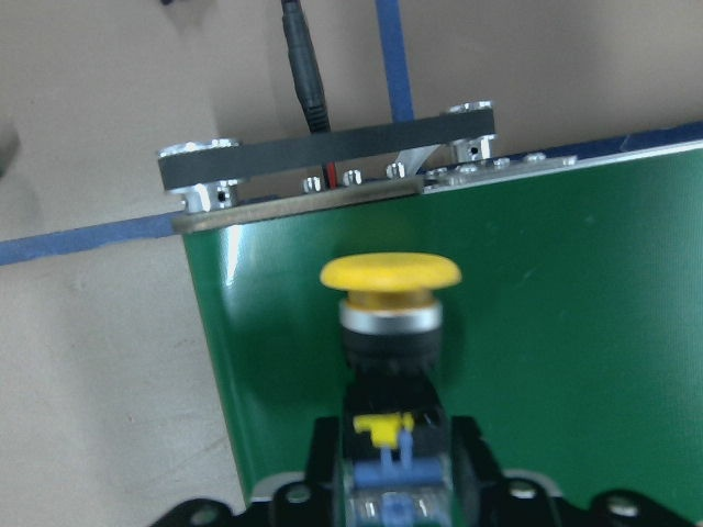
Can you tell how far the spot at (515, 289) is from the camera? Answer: around 17.7 centimetres
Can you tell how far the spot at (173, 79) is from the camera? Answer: around 21.5 centimetres
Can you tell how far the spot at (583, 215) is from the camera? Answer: around 17.5 centimetres
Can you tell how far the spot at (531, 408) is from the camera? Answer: around 18.6 centimetres
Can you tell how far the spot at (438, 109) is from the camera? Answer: around 23.2 centimetres
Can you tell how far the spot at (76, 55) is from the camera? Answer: around 20.9 centimetres
